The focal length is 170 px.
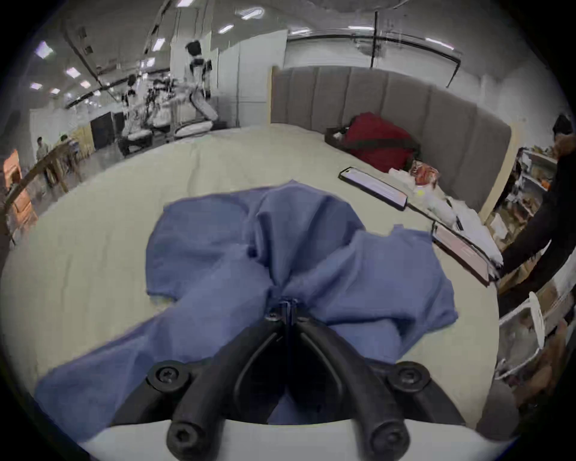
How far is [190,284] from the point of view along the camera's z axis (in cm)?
15.0

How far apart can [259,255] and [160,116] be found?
4.85 meters

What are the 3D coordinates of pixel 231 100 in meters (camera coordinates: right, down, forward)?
(-1.058, -2.411, 2.450)

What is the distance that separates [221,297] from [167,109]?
183.99 inches

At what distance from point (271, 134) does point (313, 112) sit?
0.24 m

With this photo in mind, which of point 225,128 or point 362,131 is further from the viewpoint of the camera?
point 225,128

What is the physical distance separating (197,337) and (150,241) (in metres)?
0.14

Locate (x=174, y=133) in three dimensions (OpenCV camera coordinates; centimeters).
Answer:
(-145.5, -124.8, 163.7)

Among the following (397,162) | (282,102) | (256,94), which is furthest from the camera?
(256,94)

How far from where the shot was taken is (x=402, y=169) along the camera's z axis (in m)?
0.42

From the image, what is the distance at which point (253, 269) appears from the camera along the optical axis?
149mm

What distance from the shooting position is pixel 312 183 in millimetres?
314

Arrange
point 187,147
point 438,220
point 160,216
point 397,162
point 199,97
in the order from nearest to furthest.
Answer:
point 160,216 < point 438,220 < point 397,162 < point 187,147 < point 199,97

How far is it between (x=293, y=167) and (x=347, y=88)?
488mm

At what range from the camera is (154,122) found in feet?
8.80

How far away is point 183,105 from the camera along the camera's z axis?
244.7 cm

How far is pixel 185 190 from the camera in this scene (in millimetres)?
265

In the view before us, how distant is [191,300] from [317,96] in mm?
831

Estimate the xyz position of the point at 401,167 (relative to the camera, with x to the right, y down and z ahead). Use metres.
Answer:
(0.338, -0.188, 0.414)

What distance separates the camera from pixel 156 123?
2721mm

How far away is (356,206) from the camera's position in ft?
0.89

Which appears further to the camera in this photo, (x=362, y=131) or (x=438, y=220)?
(x=362, y=131)
